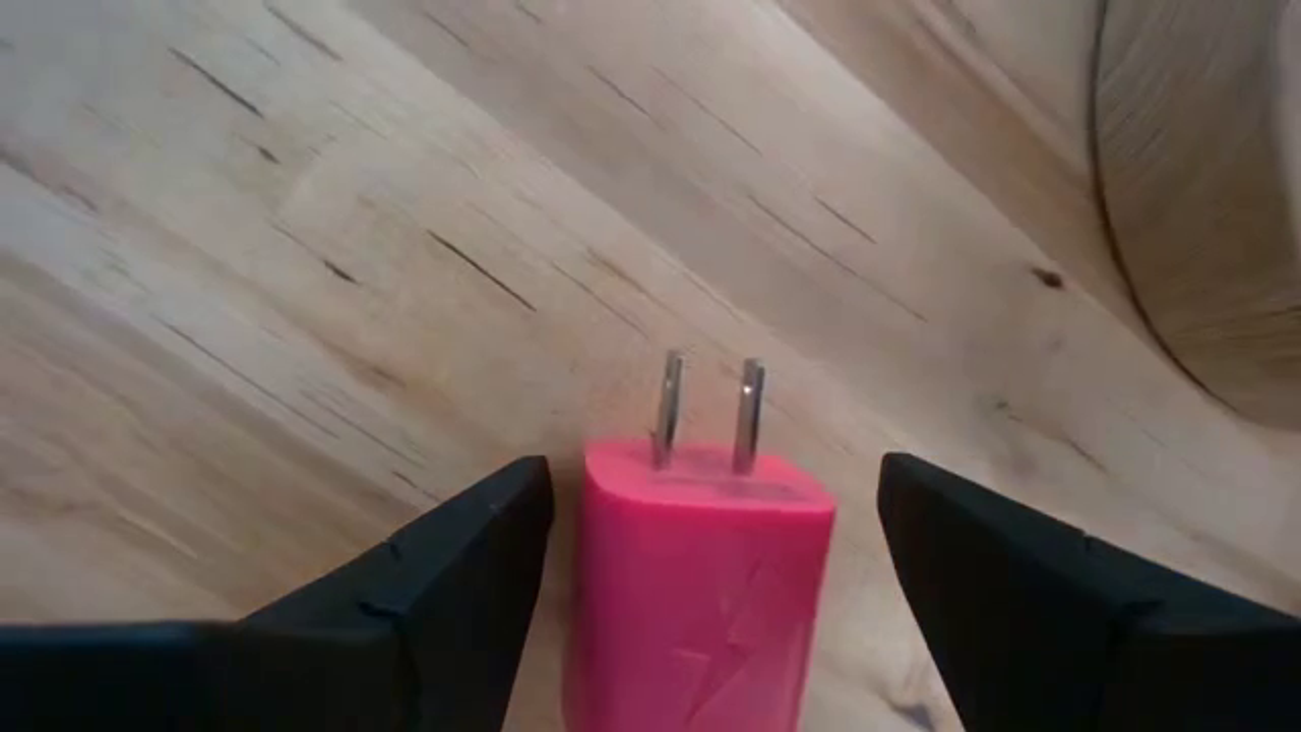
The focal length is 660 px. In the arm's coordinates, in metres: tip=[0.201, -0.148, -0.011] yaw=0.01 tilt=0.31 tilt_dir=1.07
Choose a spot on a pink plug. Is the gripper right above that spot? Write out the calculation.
Pink plug: pixel (700, 580)
Going straight down, the gripper lands at: (728, 477)
Offset right in the picture ≈ -0.009 m
Offset up in the picture ≈ -0.006 m
Picture right, in the arm's axes = (cos(yaw), sin(yaw)) = (cos(0.01), sin(0.01)) = (1.000, 0.010)
Picture up, in the arm's axes = (-sin(yaw), cos(yaw)) = (-0.010, 1.000)
Move = offset right × picture right + offset up × picture up = -0.009 × (1.000, 0.010) + (-0.006) × (-0.010, 1.000) = (-0.009, -0.006) m
New position = tip + move = (0.201, -0.148) + (-0.009, -0.006) = (0.192, -0.154) m
Distance to move = √((-0.009)² + (-0.006)²) = 0.011 m
Lined up (within 0.02 m)? 0.011 < 0.02, so yes
